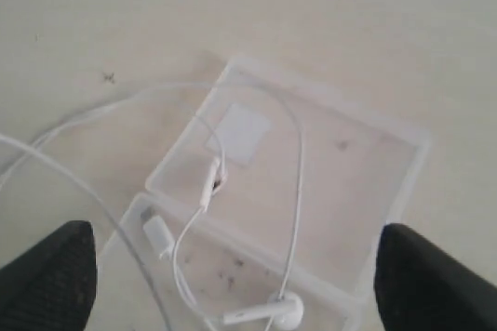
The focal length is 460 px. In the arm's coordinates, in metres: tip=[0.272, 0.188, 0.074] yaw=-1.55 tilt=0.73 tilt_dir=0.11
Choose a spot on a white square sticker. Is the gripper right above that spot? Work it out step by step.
White square sticker: at (239, 133)
Going straight down, the gripper lands at: (246, 275)
Gap right in the picture ≈ -0.003 m
Gap up in the picture ≈ 0.073 m
Picture right, in the arm's axes = (cos(yaw), sin(yaw)) = (cos(-1.55), sin(-1.55)) = (0.021, -1.000)
Picture up, in the arm's axes = (-sin(yaw), cos(yaw)) = (1.000, 0.021)
Move = gap right · picture right + gap up · picture up = -0.003 · (0.021, -1.000) + 0.073 · (1.000, 0.021) = (0.073, 0.005) m
Goal = tip + move = (0.272, 0.188) + (0.073, 0.005) = (0.345, 0.193) m
Distance to move = √(0.073² + 0.005²) = 0.073 m
Lined up (within 0.02 m)? 0.073 ≥ 0.02, so no
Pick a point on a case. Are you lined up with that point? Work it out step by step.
Case: at (358, 175)
Going straight down, the gripper lands at: (246, 275)
Gap right in the picture ≈ 0.057 m
Gap up in the picture ≈ 0.049 m
Picture right, in the arm's axes = (cos(yaw), sin(yaw)) = (cos(-1.55), sin(-1.55)) = (0.021, -1.000)
Picture up, in the arm's axes = (-sin(yaw), cos(yaw)) = (1.000, 0.021)
Move = gap right · picture right + gap up · picture up = 0.057 · (0.021, -1.000) + 0.049 · (1.000, 0.021) = (0.050, -0.056) m
Goal = tip + move = (0.272, 0.188) + (0.050, -0.056) = (0.322, 0.132) m
Distance to move = √(0.050² + (-0.056)²) = 0.075 m
Lined up (within 0.02 m)? 0.075 ≥ 0.02, so no
